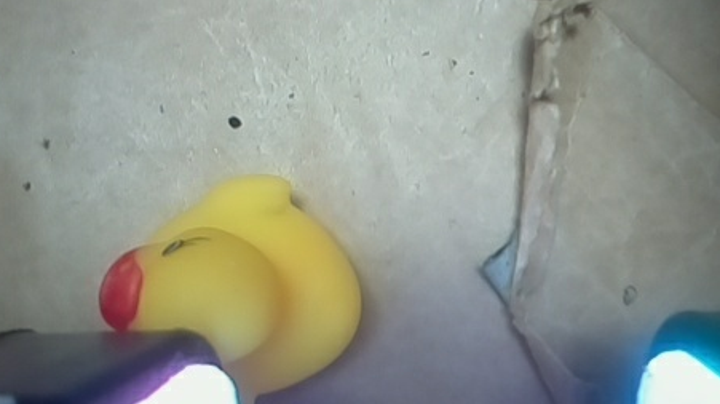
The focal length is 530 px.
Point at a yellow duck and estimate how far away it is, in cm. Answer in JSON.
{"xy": [241, 270], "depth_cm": 7.4}
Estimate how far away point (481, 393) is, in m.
0.09
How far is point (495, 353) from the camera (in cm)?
8.6
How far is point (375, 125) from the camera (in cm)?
8.8
